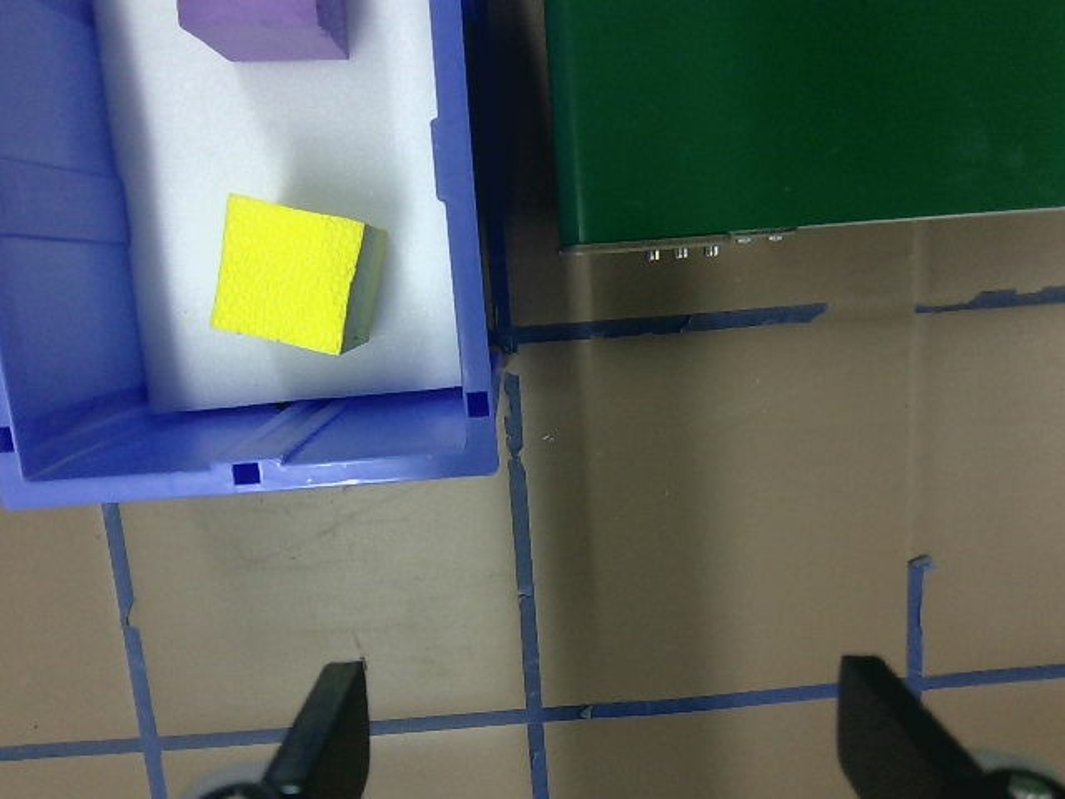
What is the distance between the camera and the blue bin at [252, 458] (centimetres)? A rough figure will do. Maybe 31 centimetres.
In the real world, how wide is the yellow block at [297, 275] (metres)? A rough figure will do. Something like 0.06 metres.
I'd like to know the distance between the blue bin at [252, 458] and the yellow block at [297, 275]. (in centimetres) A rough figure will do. Best guess: 9 centimetres.
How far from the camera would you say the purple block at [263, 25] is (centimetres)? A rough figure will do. Maybe 33 centimetres.
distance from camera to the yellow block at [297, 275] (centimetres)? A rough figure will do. It's roughly 34 centimetres from the lens.
